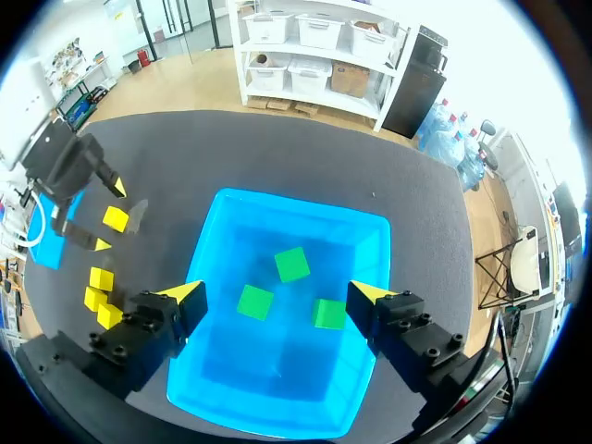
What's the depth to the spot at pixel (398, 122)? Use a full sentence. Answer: The spot at pixel (398, 122) appears at a camera distance of 1196 millimetres.
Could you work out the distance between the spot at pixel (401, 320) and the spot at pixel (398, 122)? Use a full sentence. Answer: The distance separating the spot at pixel (401, 320) and the spot at pixel (398, 122) is roughly 1596 millimetres.
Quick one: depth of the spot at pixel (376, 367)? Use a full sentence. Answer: The distance from the camera to the spot at pixel (376, 367) is 164 millimetres.
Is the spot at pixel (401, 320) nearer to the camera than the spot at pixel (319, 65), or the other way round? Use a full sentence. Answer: Comparing the spot at pixel (319, 65) and the spot at pixel (401, 320), the smaller distance from the camera belongs to the spot at pixel (401, 320).
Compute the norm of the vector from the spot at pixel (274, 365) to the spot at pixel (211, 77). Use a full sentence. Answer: The distance of the spot at pixel (274, 365) from the spot at pixel (211, 77) is about 2379 millimetres.
